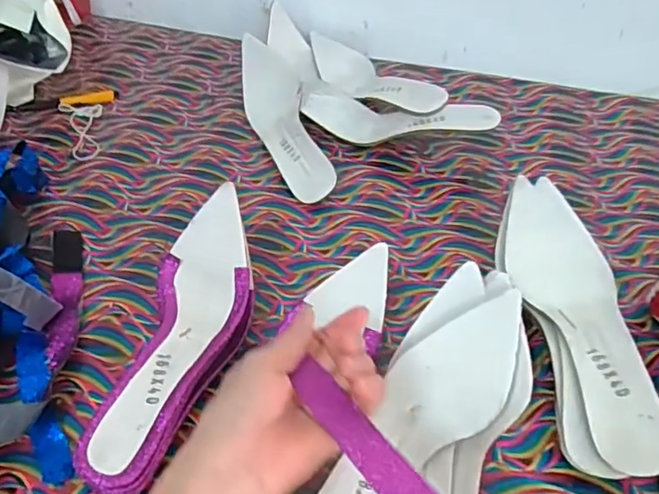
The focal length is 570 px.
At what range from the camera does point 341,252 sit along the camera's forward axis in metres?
0.589

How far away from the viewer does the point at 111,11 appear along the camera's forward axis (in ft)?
2.989

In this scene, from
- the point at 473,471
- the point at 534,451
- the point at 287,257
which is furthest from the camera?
the point at 287,257

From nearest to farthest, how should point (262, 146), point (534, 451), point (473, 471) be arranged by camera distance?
point (473, 471), point (534, 451), point (262, 146)

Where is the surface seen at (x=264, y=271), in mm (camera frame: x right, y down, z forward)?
(-65, 24, 558)

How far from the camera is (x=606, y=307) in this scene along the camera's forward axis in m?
0.501

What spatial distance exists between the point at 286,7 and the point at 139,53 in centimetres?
23.3

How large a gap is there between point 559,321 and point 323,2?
58.7cm

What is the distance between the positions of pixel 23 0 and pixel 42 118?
143 mm

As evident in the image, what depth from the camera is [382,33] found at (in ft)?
2.820

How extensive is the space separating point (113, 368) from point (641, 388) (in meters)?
0.420

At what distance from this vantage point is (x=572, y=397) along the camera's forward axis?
0.457m

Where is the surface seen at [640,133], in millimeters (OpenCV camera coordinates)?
(402, -147, 770)

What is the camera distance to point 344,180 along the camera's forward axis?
664 mm

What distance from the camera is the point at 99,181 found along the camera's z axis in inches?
25.12

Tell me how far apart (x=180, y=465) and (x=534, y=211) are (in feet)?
1.295

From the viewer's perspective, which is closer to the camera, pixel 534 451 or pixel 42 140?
pixel 534 451

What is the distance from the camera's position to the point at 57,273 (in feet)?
1.750

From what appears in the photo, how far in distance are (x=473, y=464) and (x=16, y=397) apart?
36.1 centimetres

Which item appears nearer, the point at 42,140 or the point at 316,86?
the point at 42,140

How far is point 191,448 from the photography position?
29.8 centimetres

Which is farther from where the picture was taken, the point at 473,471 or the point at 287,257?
the point at 287,257

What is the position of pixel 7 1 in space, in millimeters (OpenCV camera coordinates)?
(-403, -308, 684)
